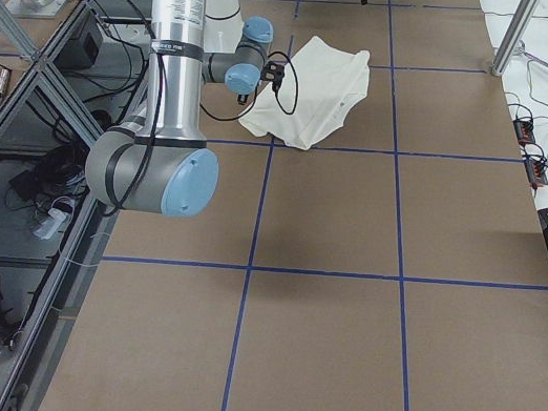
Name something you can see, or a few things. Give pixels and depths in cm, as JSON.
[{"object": "white hook reacher stick", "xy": [522, 48], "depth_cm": 165.4}, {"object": "aluminium side frame", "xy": [79, 273], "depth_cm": 185.5}]
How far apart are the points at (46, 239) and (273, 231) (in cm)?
139.3
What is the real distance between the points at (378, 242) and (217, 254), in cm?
43.5
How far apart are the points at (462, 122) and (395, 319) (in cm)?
69.2
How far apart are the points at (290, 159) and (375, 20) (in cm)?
78.6
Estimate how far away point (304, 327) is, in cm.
93.4
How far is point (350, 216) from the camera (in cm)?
110.8
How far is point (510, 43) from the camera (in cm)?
131.2
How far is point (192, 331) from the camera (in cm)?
93.1
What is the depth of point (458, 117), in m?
1.322
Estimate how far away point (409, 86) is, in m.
1.402
